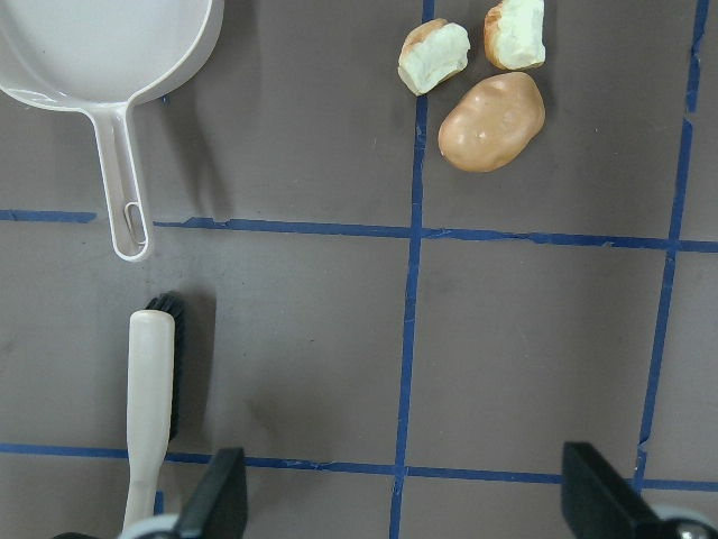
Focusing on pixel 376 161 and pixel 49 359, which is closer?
pixel 376 161

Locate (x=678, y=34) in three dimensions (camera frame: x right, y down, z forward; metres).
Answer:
(0.275, -0.205, 0.450)

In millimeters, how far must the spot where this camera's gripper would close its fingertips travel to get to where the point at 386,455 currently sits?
383

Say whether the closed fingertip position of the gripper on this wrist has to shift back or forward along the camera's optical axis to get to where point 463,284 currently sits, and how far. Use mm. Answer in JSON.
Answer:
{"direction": "forward", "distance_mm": 331}

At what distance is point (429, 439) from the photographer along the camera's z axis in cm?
51.7

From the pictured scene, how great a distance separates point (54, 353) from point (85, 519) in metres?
0.181

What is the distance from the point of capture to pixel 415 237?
486mm

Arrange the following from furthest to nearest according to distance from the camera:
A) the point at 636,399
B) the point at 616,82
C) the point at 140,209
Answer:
the point at 636,399, the point at 616,82, the point at 140,209

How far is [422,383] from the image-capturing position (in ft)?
1.666

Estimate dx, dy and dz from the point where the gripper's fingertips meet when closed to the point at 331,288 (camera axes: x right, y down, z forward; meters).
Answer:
(-0.040, -0.040, 0.336)

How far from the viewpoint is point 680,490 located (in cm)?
51.6

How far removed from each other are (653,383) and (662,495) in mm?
119

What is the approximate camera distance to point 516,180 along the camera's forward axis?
1.557 feet

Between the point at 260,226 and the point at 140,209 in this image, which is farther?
the point at 260,226

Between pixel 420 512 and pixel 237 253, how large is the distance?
0.318 meters

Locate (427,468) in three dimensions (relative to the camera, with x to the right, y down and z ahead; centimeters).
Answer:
(6.7, 19.9, 52.1)

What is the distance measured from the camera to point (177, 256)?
497 millimetres

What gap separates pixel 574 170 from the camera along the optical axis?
47.2cm

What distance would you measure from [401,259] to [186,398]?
0.831 feet

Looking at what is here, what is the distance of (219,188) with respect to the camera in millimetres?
485

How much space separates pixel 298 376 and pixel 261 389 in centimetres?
3.9

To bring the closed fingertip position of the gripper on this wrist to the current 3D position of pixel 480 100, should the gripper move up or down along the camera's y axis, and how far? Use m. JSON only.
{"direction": "up", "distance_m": 0.192}

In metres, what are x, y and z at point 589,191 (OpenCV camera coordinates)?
(0.207, -0.071, 0.474)

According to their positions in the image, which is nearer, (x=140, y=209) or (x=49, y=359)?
(x=140, y=209)

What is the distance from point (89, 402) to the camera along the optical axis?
0.524 m

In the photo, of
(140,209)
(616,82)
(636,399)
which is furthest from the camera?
(636,399)

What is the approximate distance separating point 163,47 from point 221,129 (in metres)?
0.087
